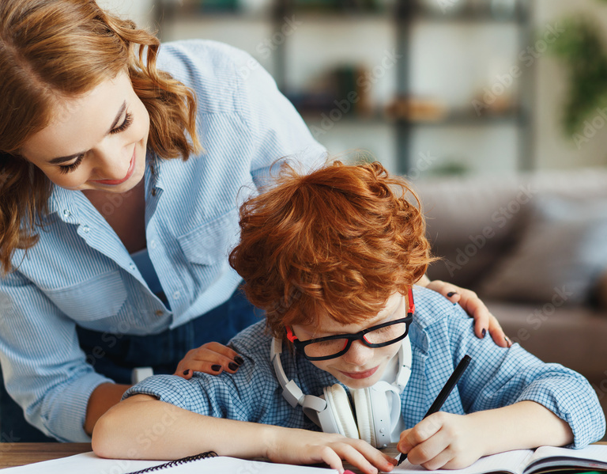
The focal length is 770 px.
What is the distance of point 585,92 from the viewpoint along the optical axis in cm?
442

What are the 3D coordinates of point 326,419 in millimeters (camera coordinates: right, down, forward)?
(31, 240, 1009)

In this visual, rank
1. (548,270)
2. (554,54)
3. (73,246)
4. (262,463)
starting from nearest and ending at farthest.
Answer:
(262,463), (73,246), (548,270), (554,54)

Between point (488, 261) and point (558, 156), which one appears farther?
point (558, 156)

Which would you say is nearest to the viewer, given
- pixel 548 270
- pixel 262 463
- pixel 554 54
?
pixel 262 463

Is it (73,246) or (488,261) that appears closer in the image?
(73,246)

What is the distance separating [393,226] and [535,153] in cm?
418

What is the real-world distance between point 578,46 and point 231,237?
3.73m

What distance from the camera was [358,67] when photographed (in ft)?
15.3

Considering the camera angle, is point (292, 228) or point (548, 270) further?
point (548, 270)

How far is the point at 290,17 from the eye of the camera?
4652 millimetres

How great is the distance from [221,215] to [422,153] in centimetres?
372

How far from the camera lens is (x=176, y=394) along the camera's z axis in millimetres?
1012

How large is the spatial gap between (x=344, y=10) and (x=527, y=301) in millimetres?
2351

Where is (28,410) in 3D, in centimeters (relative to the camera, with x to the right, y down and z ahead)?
(-46, 29, 128)

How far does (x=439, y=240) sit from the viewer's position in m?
3.29

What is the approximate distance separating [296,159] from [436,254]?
2.04m

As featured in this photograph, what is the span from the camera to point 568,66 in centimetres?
467

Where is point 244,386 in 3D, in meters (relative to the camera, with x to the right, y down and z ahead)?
(-0.08, 0.21, 1.07)

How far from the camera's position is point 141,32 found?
1.13m

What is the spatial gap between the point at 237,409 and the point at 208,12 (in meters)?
3.84

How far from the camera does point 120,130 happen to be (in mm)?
1041

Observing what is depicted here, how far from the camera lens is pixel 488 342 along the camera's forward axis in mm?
1113
